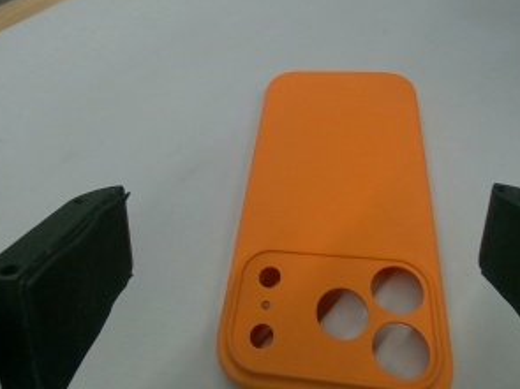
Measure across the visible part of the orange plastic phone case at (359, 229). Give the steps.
Physical size ~ 7.4 cm
Edges: (239, 230), (433, 229)
Apparent size = sqrt((433 - 239)**2 + (230 - 229)**2) = 194 px
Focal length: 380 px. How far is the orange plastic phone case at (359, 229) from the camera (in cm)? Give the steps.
Depth = focal length * physical size / apparent size = 380 * 7.4 / 194 = 14.5 cm
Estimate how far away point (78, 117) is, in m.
0.217
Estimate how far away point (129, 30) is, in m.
0.266
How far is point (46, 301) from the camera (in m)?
0.061
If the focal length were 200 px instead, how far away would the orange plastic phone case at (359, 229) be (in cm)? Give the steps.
Depth = focal length * physical size / apparent size = 200 * 7.4 / 194 = 7.6 cm
